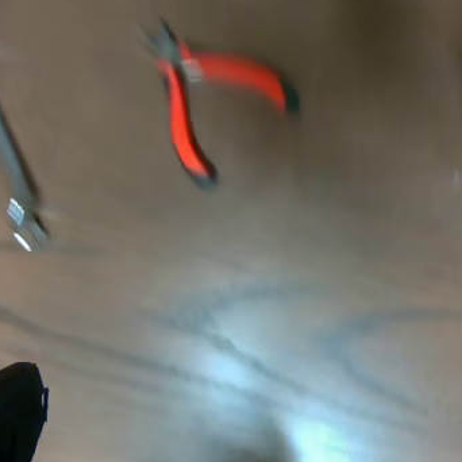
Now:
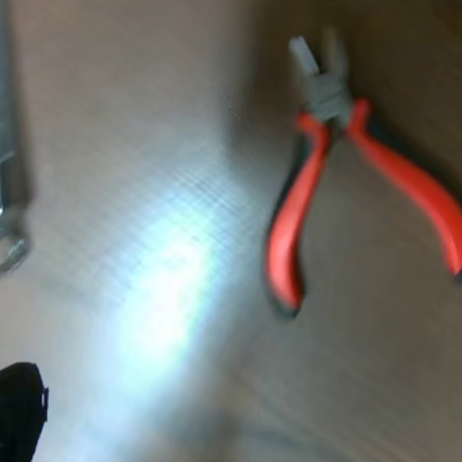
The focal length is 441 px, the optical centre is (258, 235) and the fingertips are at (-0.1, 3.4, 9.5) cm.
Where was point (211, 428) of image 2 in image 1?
[209, 309]
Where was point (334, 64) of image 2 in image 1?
[160, 31]
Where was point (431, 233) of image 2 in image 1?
[259, 96]
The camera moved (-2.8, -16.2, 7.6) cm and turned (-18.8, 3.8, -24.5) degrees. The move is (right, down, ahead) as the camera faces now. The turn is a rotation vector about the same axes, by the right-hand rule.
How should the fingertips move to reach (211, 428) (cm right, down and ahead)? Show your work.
Match in image 1: (209, 309)
Lens distortion: small
Without the rotation = (209, 309) rotated by (18.8, -3.8, 24.5) degrees = (184, 133)
Shift in y = 133 - 428 = -295 px
Pixels from centre = 133 - 235 = -102 px
Depth = (focal length · move down - pixels from centre · move ahead) / shift = (441 · (-16.2) - (-102) · 7.6) / (-295) = (-7144.2 - (-775.2)) / (-295) = -6369 / (-295) = 21.6 cm
Right of the camera = (x - centre x) · depth / focal length = (211 - 258) · 21.6 / 441 = -2.3 cm
Down from the camera = (y - centre y) · depth / focal length = (428 - 235) · 21.6 / 441 = 9.5 cm
Offset = (right, down, depth) - fingertips = (-2.3, 9.5, 21.6) - (-0.1, 3.4, 9.5) = (-2.2, 6.1, 12.1) cm
If I closed now, would that point be between the fingertips? no
